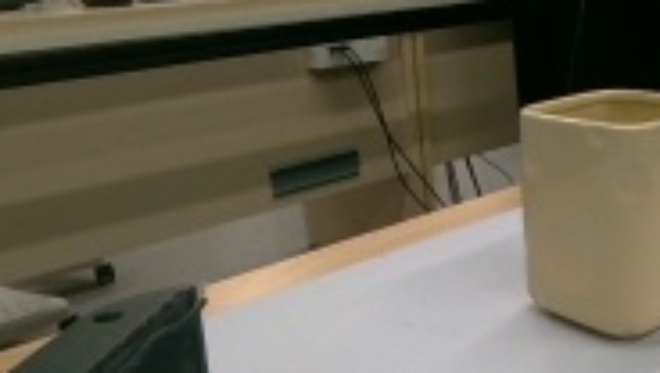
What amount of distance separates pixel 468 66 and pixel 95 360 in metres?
1.765

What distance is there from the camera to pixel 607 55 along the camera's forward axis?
1.262 metres

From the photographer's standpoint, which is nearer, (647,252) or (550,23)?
(647,252)

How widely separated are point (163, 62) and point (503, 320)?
879mm

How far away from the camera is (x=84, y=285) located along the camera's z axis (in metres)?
2.201

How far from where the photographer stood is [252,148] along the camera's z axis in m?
1.613

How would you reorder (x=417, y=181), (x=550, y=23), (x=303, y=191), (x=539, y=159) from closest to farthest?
(x=539, y=159), (x=550, y=23), (x=303, y=191), (x=417, y=181)

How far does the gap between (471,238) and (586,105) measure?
0.151 m

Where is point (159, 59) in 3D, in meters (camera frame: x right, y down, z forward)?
(-0.226, -0.174, 1.186)

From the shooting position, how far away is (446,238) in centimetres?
53.9

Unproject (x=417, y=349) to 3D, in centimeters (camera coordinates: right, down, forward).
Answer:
(4.5, 8.3, 39.0)

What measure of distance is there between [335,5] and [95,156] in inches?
19.32

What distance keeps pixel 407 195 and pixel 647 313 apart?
146.5 cm

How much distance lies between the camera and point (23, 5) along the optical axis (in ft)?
5.390

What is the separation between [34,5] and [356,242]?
1202 mm

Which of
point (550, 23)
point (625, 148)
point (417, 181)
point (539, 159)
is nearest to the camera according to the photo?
point (625, 148)

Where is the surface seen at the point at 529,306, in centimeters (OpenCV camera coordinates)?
(11.0, 6.6, 41.6)

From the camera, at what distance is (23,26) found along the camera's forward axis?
130.1 cm

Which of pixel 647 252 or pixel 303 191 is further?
pixel 303 191

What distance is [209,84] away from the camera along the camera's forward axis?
154.0cm

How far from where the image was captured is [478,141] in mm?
1850

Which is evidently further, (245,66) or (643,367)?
(245,66)

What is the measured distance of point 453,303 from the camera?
43.7 centimetres
